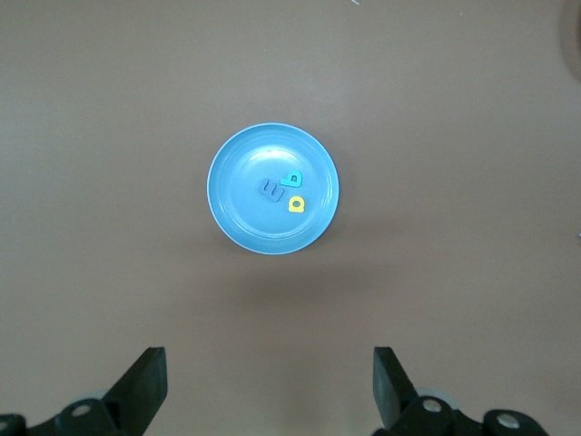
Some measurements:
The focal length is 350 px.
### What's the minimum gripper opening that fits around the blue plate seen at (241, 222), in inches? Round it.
roughly 8 inches

